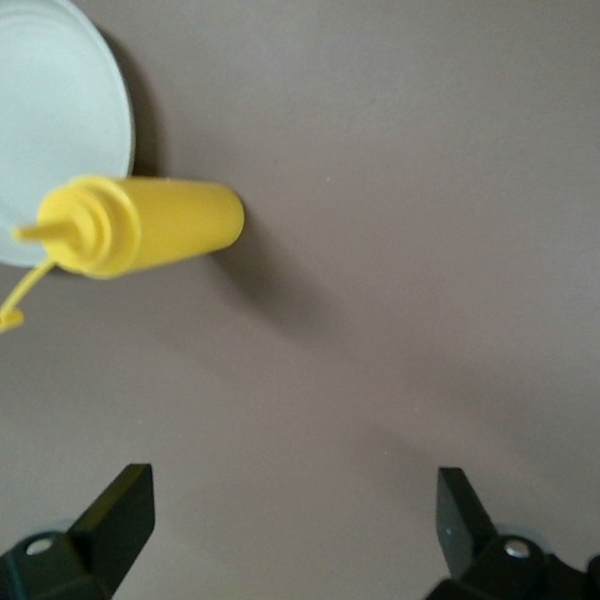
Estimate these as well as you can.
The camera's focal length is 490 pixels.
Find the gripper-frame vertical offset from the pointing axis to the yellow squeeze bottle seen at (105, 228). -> 86 mm up.
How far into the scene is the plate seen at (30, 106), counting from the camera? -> ~359 mm.
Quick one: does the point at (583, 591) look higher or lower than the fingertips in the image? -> Lower.
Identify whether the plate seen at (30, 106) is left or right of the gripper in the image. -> Left.
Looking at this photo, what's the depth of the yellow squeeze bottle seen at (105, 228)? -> ~209 mm.
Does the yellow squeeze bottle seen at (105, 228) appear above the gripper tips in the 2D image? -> Yes.
